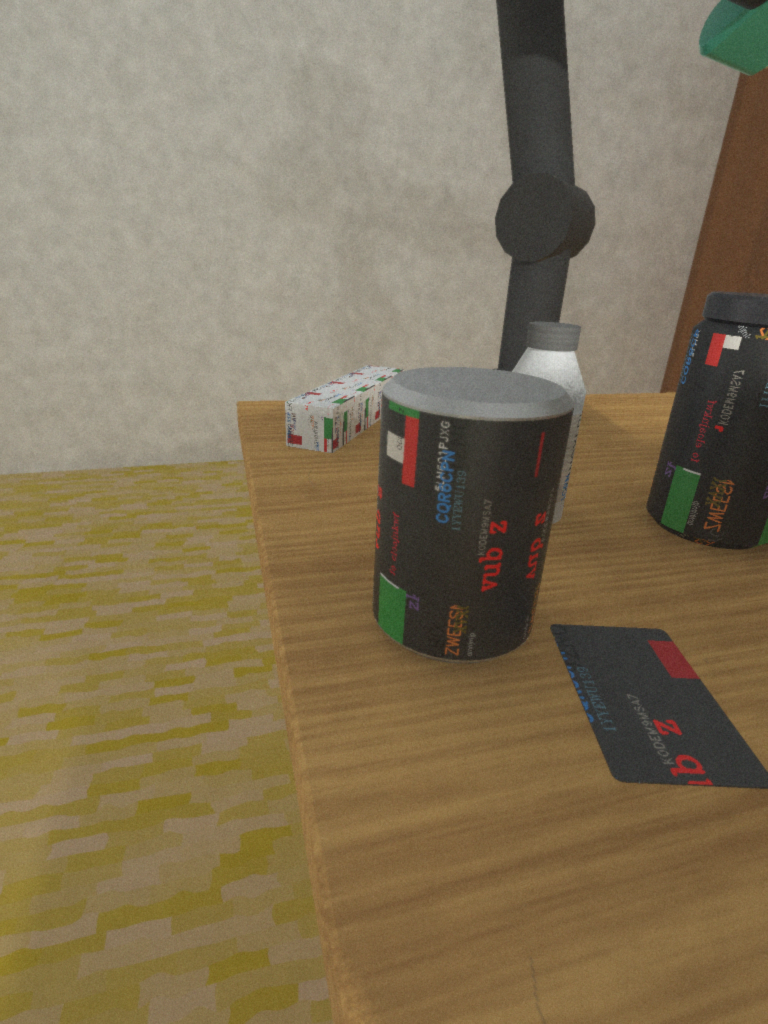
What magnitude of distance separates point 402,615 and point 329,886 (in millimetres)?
102

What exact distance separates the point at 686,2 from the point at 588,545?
143.62 inches

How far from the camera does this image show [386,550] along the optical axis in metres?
0.229

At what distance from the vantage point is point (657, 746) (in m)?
0.198

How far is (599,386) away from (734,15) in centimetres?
325.5

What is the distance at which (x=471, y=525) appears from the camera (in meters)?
0.203

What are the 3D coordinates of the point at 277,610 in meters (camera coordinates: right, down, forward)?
(-0.050, 0.046, 0.263)

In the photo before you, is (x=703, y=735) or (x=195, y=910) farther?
(x=195, y=910)

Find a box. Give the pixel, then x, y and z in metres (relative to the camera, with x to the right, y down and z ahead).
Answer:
(336,410), at (-0.039, -0.083, 0.461)

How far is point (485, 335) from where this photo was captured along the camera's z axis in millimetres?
3064

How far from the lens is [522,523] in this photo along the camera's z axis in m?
0.207

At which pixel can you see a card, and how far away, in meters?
(653, 710), 0.214 meters

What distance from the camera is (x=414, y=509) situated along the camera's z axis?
0.687 feet

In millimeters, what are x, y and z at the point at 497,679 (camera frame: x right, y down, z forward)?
(46, 68, 227)

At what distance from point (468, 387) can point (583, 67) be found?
3.330 m

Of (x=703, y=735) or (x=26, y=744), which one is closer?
(x=703, y=735)

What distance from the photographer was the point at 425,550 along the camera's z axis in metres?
0.213

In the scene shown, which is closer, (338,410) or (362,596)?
(362,596)

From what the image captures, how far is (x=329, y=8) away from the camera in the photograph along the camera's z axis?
227.0 cm
